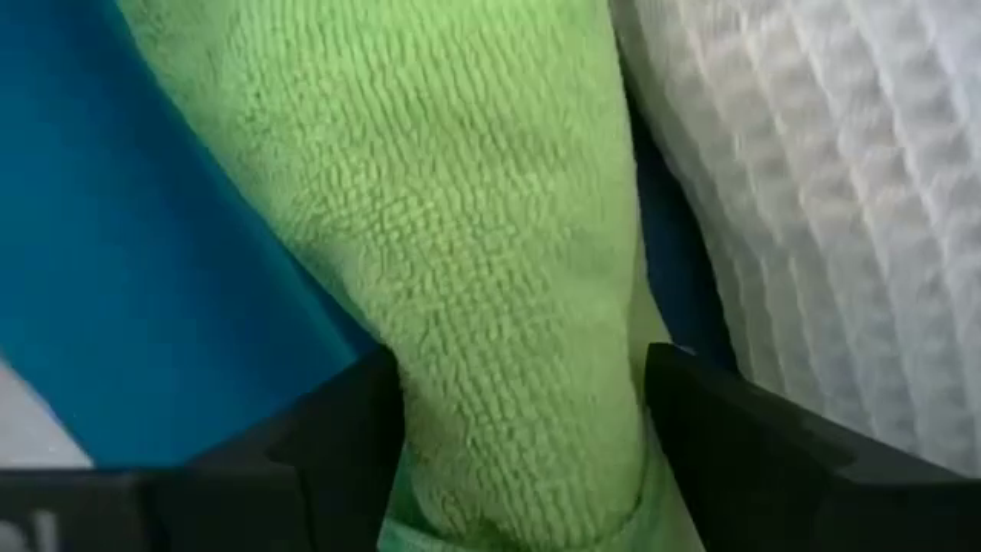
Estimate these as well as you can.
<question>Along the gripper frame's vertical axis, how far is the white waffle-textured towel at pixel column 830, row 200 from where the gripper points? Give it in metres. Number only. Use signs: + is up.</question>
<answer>0.04</answer>
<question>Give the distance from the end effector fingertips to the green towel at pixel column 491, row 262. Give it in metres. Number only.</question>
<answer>0.03</answer>
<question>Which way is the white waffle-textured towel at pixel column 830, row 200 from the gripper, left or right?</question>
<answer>right</answer>
